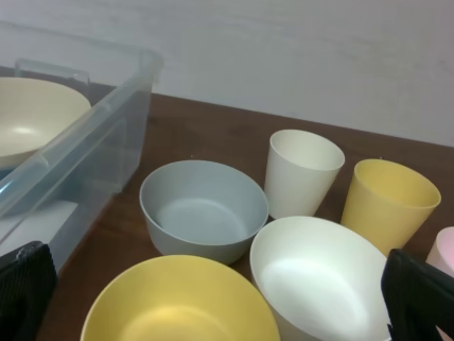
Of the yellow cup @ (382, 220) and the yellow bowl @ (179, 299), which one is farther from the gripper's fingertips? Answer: The yellow cup
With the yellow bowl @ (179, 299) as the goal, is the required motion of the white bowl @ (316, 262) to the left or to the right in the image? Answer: Left
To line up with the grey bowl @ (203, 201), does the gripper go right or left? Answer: Left
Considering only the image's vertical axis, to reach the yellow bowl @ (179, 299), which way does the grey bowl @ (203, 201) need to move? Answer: Down
